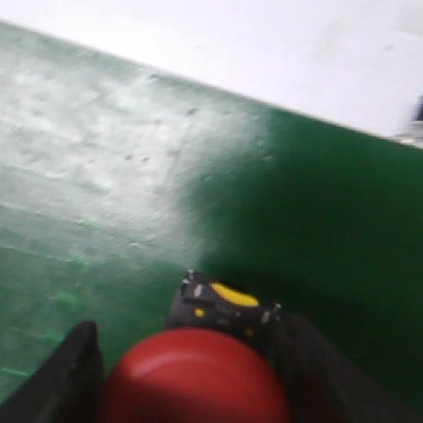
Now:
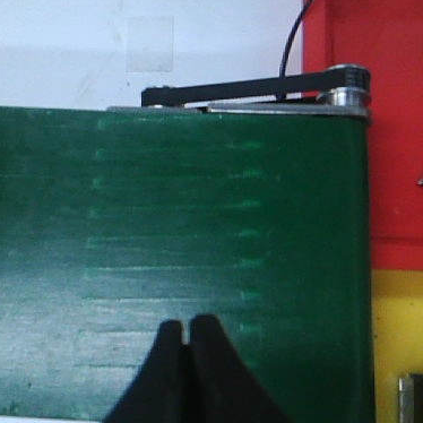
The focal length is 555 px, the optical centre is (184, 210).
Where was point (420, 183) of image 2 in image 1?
out of view
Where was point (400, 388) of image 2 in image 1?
out of view
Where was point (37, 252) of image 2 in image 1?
hidden
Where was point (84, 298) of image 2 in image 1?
hidden
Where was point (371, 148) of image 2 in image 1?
out of view
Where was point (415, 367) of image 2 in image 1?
out of view
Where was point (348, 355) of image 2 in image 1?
out of view
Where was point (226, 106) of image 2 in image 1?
out of view
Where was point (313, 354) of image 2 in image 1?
out of view
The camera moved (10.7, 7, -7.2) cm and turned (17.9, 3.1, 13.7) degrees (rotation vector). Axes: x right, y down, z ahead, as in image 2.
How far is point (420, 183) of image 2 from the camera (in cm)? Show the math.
Same point in image 1: out of view, so can't triangulate
Depth ≈ 32.2 cm
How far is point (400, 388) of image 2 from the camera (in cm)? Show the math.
Same point in image 1: out of view, so can't triangulate
Depth ≈ 29.0 cm
